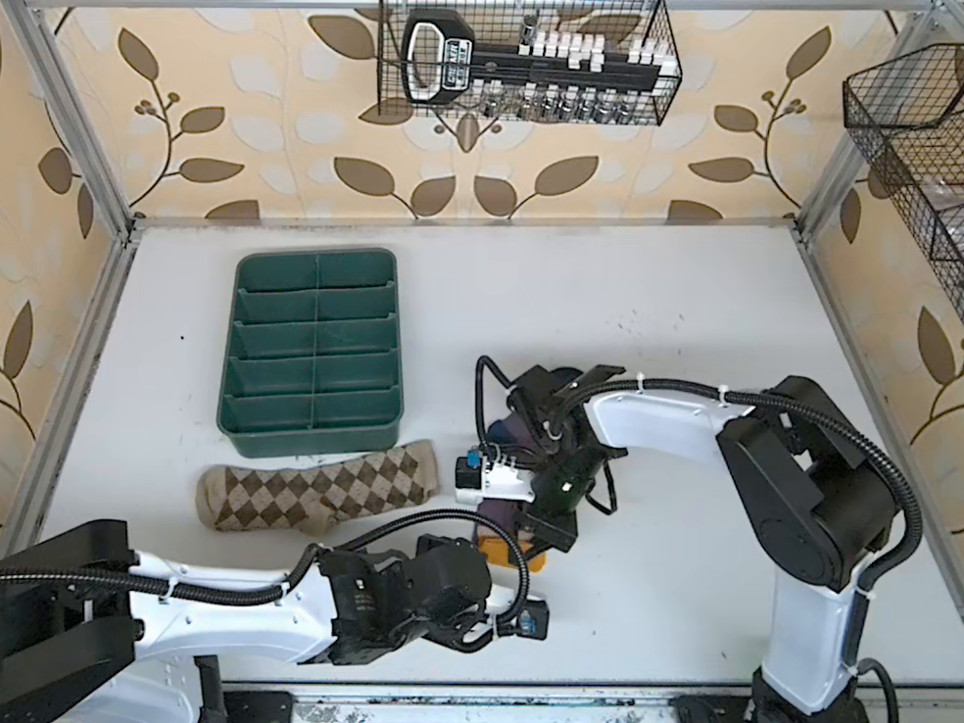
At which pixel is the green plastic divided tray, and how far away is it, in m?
(312, 363), 0.970 m
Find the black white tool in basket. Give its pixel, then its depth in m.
(443, 62), 0.851 m
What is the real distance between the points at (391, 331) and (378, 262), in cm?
11.9
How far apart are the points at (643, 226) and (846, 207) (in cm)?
32.4
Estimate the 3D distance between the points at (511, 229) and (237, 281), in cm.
46.7
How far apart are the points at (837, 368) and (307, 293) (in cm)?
77.3
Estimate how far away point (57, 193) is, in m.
1.080
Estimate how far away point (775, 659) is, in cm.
63.8
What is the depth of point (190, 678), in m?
0.637
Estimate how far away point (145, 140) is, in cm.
113.4
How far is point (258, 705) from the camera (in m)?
0.762
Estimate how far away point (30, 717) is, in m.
0.436
